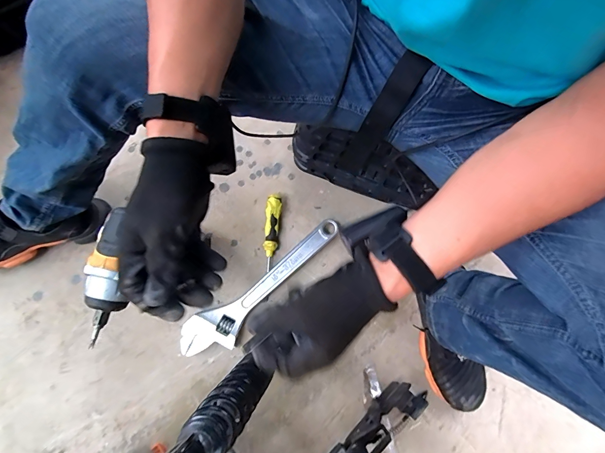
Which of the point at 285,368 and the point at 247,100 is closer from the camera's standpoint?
the point at 285,368

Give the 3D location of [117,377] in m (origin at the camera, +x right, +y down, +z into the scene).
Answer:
(-0.335, 0.270, 0.625)

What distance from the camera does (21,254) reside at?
62.5 cm

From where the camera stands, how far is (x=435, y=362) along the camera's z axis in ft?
1.87

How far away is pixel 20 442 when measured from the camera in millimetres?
601

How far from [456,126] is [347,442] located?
18.92 inches

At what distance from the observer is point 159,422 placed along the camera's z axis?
0.60m

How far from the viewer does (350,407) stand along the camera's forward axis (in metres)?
0.61

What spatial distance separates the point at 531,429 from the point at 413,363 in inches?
8.67

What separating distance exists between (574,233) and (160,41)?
38.2 centimetres

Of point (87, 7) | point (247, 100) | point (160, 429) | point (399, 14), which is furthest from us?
point (160, 429)

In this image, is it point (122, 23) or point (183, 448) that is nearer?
point (183, 448)

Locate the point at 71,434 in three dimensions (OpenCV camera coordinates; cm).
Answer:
(-39.7, 35.6, 60.4)

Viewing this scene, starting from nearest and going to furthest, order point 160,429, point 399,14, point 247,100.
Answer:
point 399,14
point 247,100
point 160,429

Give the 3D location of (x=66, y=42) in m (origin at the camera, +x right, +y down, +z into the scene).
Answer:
(-0.234, -0.183, 0.315)

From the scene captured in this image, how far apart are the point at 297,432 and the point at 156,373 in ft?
0.89

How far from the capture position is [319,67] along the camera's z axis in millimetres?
370

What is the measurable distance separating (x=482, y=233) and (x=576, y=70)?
150 mm

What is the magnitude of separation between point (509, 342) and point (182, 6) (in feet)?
1.60

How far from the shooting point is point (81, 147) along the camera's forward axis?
43.0 centimetres

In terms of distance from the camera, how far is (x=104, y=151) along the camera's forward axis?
45.1 centimetres

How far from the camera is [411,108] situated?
1.174 feet

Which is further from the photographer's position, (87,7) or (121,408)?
(121,408)
